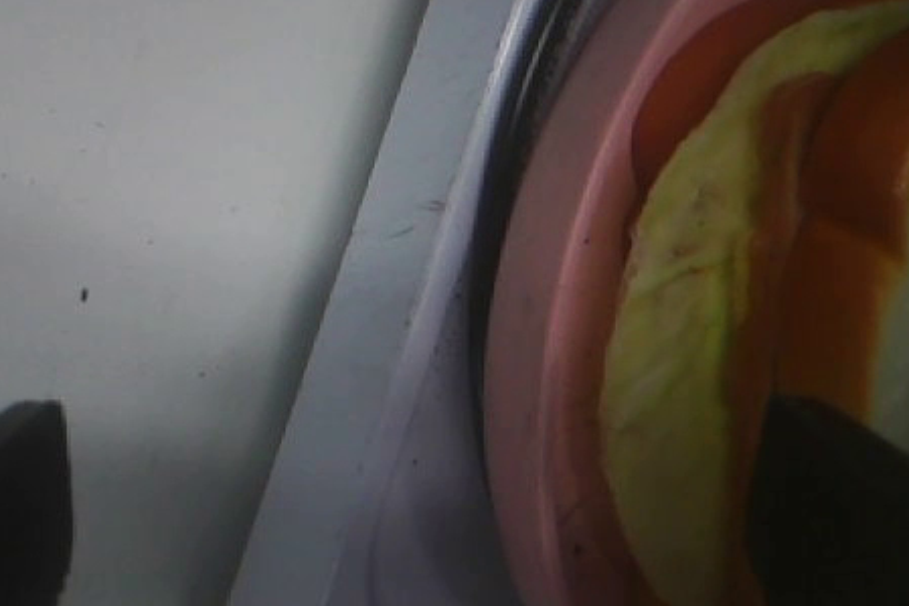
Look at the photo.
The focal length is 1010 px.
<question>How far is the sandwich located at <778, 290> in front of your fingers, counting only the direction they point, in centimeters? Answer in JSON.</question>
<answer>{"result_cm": 7.5}</answer>
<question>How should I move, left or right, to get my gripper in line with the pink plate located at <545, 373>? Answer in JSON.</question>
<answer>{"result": "right"}</answer>
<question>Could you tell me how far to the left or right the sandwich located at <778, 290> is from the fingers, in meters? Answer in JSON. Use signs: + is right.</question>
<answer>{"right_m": 0.072}</answer>
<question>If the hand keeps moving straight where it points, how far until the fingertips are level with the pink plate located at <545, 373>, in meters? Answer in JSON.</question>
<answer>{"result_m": 0.045}</answer>
